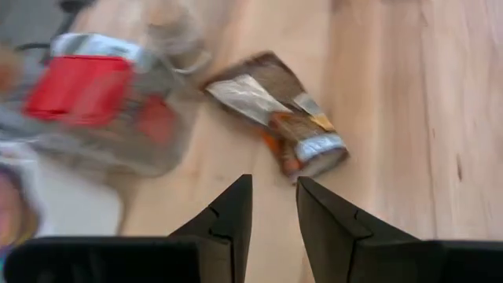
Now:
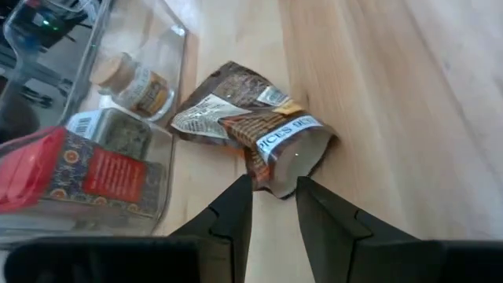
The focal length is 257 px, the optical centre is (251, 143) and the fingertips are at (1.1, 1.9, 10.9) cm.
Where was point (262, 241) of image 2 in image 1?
[268, 220]
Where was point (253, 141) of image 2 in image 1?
[296, 139]
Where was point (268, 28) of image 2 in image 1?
[310, 40]
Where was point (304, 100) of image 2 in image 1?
[328, 114]
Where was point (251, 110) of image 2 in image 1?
[290, 109]
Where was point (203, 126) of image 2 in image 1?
[247, 108]
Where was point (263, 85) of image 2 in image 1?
[299, 88]
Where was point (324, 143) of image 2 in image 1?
[336, 156]
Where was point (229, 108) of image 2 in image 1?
[269, 98]
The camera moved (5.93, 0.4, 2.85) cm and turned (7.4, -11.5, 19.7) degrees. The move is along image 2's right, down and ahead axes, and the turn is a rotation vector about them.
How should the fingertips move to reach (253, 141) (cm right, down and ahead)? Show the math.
Match in image 1: (296, 139)
Lens distortion: small
With the camera's turn undone = (296, 139) rotated by (-7.4, 11.5, -19.7) degrees = (353, 147)
Disparity in x = 353 − 253 = 100 px
Pixels from centre = 353 − 251 = 102 px
Depth = (focal length × move right − pixels from centre × move ahead) / disparity = (257 × 5.93 − 102 × 2.85) / 100 = (1524.01 − 290.7) / 100 = 1233.31 / 100 = 12.3 cm
Right of the camera = (x − centre x) × depth / focal length = (253 − 251) × 12.3 / 257 = 0.1 cm
Down from the camera = (y − centre y) × depth / focal length = (141 − 143) × 12.3 / 257 = -0.1 cm
From the fingertips = (right, down, depth) − fingertips = (0.1, -0.1, 12.3) − (1.1, 1.9, 10.9) = (-1.0, -2.0, 1.4) cm
Would closing now pinch that exact spot? no
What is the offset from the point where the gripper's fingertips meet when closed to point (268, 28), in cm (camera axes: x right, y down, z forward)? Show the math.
Match in image 1: (310, 40)
Lens distortion: small
With the camera's turn undone = (310, 40) rotated by (-7.4, 11.5, -19.7) degrees = (328, 50)
Disparity in x = 328 − 268 = 60 px
Pixels from centre = 328 − 251 = 77 px
Depth = (focal length × move right − pixels from centre × move ahead) / disparity = (257 × 5.93 − 77 × 2.85) / 60 = (1524.01 − 219.45) / 60 = 1304.56 / 60 = 21.7 cm
Right of the camera = (x − centre x) × depth / focal length = (268 − 251) × 21.7 / 257 = 1.4 cm
Down from the camera = (y − centre y) × depth / focal length = (28 − 143) × 21.7 / 257 = -9.7 cm
From the fingertips = (right, down, depth) − fingertips = (1.4, -9.7, 21.7) − (1.1, 1.9, 10.9) = (0.3, -11.6, 10.8) cm
Would closing now pinch that exact spot? no
